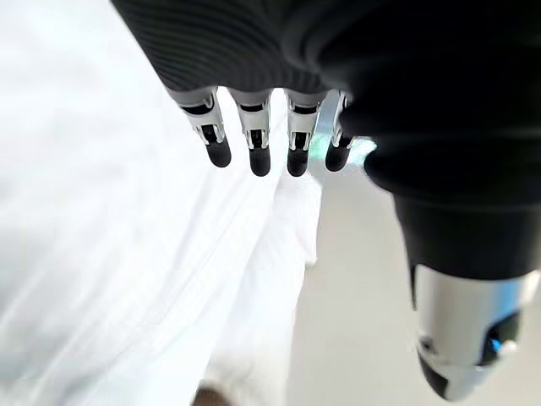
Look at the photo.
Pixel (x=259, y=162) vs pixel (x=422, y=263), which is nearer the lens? pixel (x=422, y=263)
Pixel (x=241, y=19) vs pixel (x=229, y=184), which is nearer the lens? pixel (x=241, y=19)
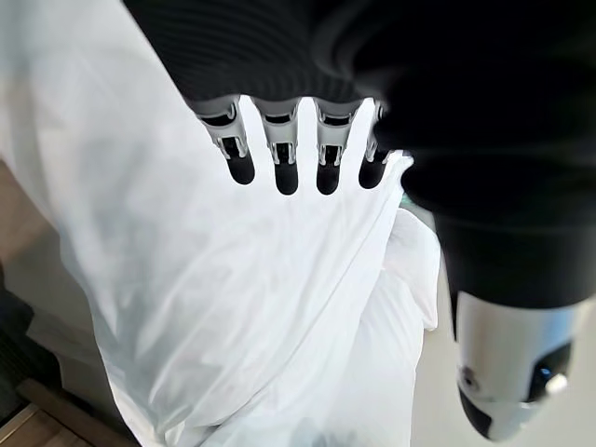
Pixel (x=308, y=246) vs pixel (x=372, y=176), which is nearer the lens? pixel (x=372, y=176)
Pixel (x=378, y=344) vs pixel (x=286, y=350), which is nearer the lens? pixel (x=286, y=350)
